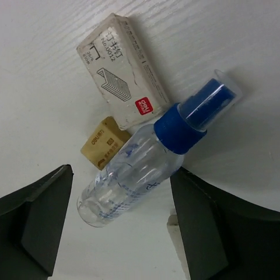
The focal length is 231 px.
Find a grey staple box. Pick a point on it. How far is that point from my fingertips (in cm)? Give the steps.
Where the fingertips would meet: pixel (121, 171), depth: about 14.9 cm
Grey staple box: pixel (123, 73), depth: about 12.4 cm
Forward = object depth - fingertip depth = 12.4 - 14.9 = -2.5 cm
Right of the fingertips: about 0.1 cm
Down from the fingertips: about -5.6 cm
Straight-line distance = sqrt(forward^2 + right^2 + down^2) = sqrt((-2.5)^2 + 0.1^2 + (-5.6)^2) = 6.1 cm
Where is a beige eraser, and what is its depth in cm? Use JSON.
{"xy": [104, 143], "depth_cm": 15.2}
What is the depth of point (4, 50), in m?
0.17
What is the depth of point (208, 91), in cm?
10.2
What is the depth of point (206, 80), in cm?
12.0
